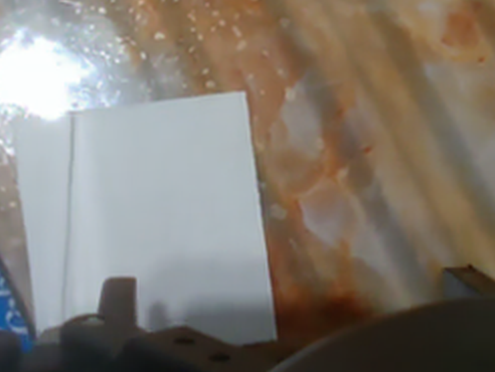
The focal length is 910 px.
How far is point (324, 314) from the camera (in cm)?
42.2
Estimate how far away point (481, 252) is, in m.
0.43
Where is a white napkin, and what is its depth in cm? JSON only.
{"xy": [135, 173], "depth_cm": 42.6}
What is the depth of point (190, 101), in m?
0.43
